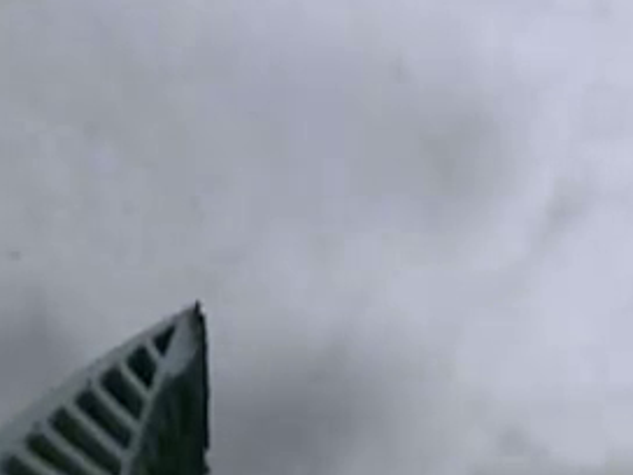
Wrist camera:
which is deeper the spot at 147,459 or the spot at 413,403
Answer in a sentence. Out of the spot at 147,459 and the spot at 413,403, the one further from the camera is the spot at 413,403.
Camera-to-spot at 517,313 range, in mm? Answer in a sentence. In camera coordinates, the spot at 517,313 has a depth of 147 mm.
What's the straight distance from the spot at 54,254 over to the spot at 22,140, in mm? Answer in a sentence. The spot at 54,254 and the spot at 22,140 sit about 14 mm from each other.
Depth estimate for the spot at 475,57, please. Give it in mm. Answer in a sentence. The distance from the camera to the spot at 475,57 is 138 mm.
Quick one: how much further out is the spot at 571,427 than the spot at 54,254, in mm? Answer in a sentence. The distance from the camera to the spot at 571,427 minus the distance to the spot at 54,254 comes out to 27 mm.
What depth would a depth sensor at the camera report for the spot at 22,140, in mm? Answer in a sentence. In camera coordinates, the spot at 22,140 has a depth of 122 mm.
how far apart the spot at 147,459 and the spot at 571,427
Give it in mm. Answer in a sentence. Between the spot at 147,459 and the spot at 571,427, the distance is 71 mm.
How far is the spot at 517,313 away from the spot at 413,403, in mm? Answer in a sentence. A string stretched from the spot at 517,313 to the spot at 413,403 would measure 19 mm.
